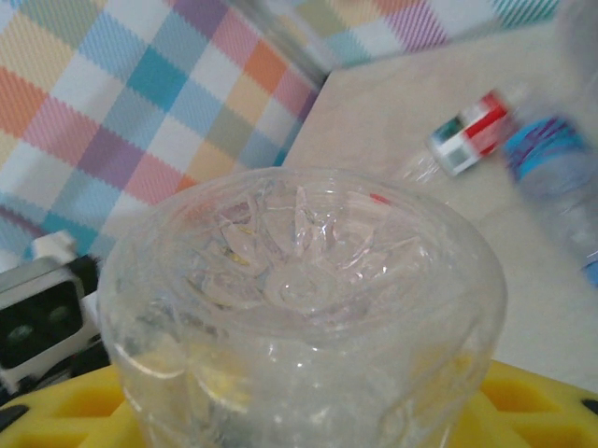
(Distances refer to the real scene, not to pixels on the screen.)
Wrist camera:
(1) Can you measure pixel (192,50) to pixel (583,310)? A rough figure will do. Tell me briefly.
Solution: About 29 inches.
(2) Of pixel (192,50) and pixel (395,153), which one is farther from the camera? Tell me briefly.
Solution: Pixel (192,50) is the more distant one.
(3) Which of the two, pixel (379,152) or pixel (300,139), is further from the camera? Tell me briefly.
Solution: Pixel (300,139) is the more distant one.
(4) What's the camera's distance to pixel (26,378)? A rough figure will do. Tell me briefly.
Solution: 7 inches or so.
